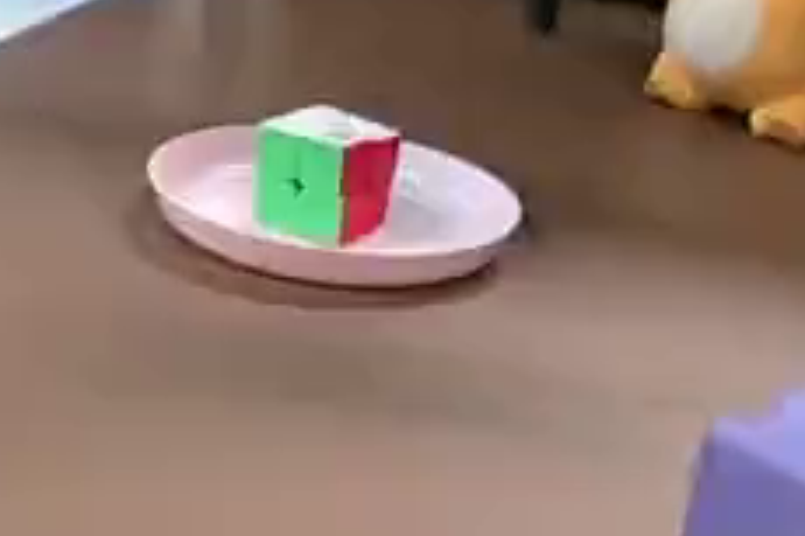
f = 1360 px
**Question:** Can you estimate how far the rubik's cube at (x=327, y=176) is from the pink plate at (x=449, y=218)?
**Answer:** ~0.081 metres

